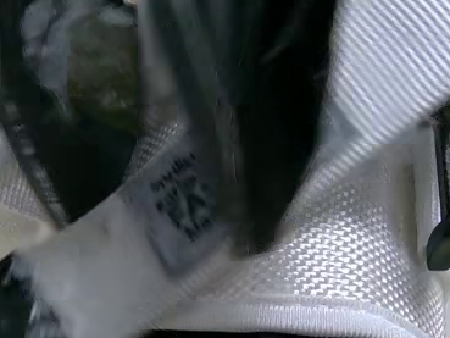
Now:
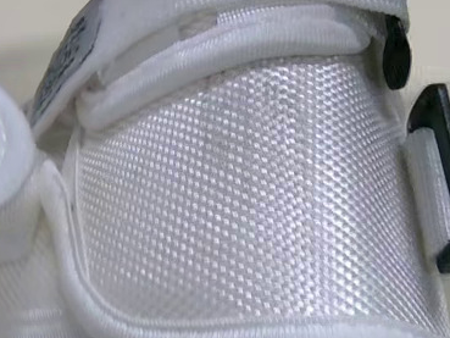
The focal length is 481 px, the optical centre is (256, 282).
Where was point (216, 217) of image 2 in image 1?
moved
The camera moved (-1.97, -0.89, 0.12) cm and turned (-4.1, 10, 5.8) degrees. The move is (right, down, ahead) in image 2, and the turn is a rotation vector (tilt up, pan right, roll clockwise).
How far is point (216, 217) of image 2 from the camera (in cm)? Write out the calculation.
Match in image 1: it moved, so can't triangulate
Estimated depth ≈ 8.0 cm
